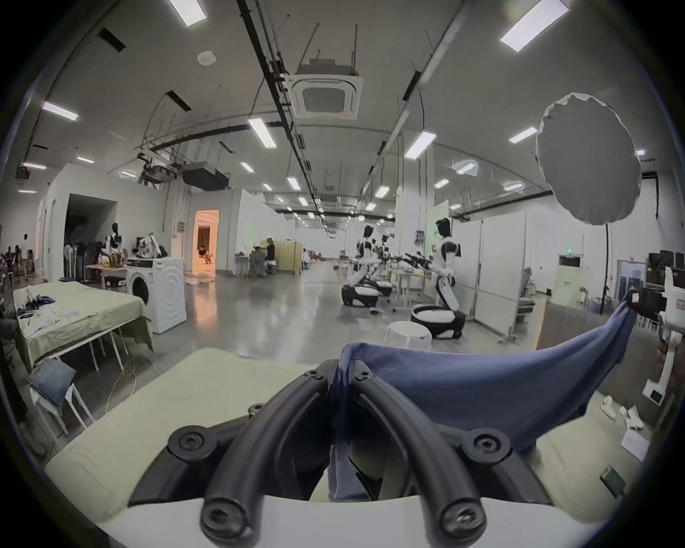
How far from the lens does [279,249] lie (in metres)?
7.639

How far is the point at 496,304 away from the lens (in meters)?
2.515

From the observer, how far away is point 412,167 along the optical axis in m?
5.630

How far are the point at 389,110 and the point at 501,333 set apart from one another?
230.58 inches

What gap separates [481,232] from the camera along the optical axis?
2.933 meters

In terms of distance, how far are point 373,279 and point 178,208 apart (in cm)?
700.4

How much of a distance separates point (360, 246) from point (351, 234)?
449.6cm

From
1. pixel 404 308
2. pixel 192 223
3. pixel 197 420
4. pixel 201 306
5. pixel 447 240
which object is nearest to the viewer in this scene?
pixel 197 420

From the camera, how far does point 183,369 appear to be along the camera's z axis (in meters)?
0.626

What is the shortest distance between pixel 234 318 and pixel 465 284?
4009 millimetres

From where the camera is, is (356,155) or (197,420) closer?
(197,420)

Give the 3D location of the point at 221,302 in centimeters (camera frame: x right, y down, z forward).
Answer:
(-230.1, 51.4, 339.6)

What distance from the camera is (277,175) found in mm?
7851

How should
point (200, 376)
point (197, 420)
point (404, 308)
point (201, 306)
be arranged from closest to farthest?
1. point (197, 420)
2. point (200, 376)
3. point (201, 306)
4. point (404, 308)

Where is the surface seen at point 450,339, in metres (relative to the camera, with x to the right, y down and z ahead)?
(1.412, 0.845, 2.348)

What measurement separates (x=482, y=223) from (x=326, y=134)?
18.942 feet

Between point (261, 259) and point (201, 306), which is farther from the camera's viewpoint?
point (261, 259)

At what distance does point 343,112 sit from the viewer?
2554mm

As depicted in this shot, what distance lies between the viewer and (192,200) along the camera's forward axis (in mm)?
5886

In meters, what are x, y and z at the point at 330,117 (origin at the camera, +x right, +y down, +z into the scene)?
(-0.203, -2.611, 2.698)

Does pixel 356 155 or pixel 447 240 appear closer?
pixel 447 240

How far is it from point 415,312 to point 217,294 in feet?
12.990

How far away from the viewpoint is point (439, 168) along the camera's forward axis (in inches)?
267.34
